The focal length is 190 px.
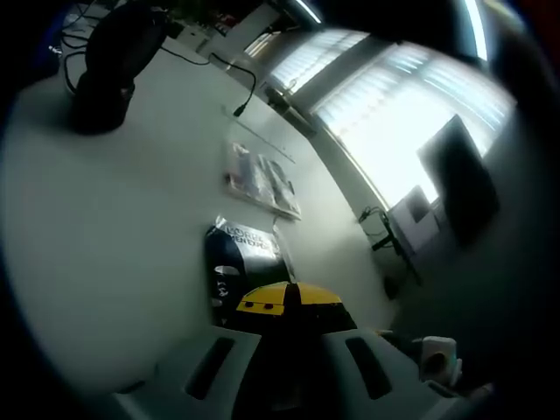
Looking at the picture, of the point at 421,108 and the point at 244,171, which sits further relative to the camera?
the point at 421,108

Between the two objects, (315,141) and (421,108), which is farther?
(315,141)

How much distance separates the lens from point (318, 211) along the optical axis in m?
0.491

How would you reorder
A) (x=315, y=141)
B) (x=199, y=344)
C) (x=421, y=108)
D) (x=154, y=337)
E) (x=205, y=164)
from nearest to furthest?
(x=199, y=344) → (x=154, y=337) → (x=205, y=164) → (x=421, y=108) → (x=315, y=141)

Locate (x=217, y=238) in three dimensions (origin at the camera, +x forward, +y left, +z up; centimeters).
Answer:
(18.3, 7.1, -3.5)

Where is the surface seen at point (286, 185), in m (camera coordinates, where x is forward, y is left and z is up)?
(0.418, -0.002, 0.045)

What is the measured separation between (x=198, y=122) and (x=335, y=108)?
199.3 centimetres

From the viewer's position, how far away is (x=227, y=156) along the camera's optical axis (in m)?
0.326

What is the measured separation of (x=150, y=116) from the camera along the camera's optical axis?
217 mm

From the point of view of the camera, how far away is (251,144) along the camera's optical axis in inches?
17.62

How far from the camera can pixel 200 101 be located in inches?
16.05

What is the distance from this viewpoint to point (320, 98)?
2107 mm

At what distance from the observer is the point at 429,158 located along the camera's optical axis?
669 millimetres

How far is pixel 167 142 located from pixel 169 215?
0.434 feet

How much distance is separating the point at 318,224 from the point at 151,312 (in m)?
0.382

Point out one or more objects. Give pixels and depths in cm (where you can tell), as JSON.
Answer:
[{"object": "pouch", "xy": [241, 258], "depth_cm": 18.5}, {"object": "table", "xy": [114, 227]}, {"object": "black cable", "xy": [239, 111]}, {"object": "black stand", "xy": [109, 66]}]

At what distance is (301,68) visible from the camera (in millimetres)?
2671

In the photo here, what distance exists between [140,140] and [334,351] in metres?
0.279
